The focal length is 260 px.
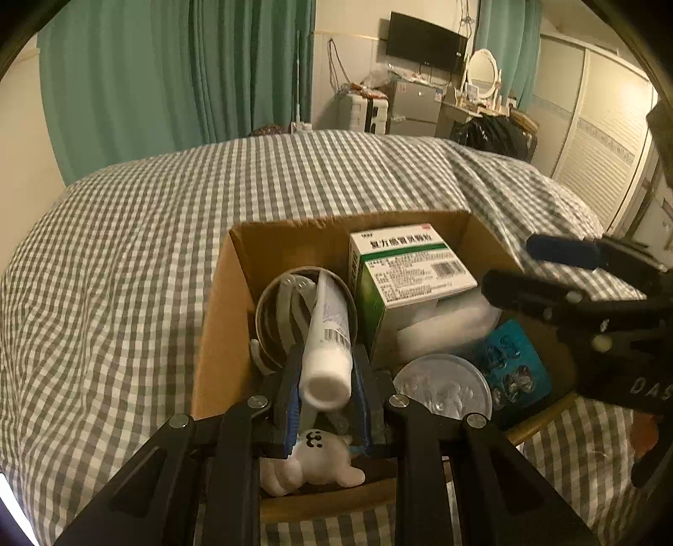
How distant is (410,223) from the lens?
0.669 feet

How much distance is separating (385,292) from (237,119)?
7.241ft

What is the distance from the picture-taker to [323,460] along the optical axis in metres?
0.126

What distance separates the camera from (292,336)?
182 millimetres

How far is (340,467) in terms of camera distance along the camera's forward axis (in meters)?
0.123

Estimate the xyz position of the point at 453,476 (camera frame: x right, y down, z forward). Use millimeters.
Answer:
(40, 59, 58)

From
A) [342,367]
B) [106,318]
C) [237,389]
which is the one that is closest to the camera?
[342,367]

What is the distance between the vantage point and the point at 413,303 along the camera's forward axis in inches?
5.98

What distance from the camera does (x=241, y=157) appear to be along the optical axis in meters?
0.429

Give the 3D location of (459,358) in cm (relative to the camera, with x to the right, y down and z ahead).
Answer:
(7.5, 4.0, 12.8)

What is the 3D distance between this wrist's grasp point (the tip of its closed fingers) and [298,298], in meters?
0.060

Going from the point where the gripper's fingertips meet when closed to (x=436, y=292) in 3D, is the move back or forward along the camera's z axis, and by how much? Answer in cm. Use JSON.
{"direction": "forward", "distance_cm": 2.5}

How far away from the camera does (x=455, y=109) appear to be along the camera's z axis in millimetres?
1494

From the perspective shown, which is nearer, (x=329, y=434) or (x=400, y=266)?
(x=329, y=434)

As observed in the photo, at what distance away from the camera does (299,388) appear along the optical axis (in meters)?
0.096

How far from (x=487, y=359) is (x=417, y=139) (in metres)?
0.528

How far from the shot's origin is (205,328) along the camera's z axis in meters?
0.118

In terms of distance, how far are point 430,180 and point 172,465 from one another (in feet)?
1.554

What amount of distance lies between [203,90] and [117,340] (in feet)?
6.666

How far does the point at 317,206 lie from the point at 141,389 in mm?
312

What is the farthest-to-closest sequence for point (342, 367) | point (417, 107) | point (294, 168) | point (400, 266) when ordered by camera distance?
point (417, 107), point (294, 168), point (400, 266), point (342, 367)

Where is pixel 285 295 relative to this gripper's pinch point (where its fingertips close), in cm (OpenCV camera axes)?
(-2.9, -2.9, 5.3)

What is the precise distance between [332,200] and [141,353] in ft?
1.024

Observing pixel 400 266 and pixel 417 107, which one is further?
pixel 417 107

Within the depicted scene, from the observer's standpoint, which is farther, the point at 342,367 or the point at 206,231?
the point at 206,231

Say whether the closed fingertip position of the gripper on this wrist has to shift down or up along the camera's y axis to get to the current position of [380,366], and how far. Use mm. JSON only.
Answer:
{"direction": "down", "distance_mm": 27}

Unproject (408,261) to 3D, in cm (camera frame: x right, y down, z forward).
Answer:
(5.7, -1.8, 17.3)
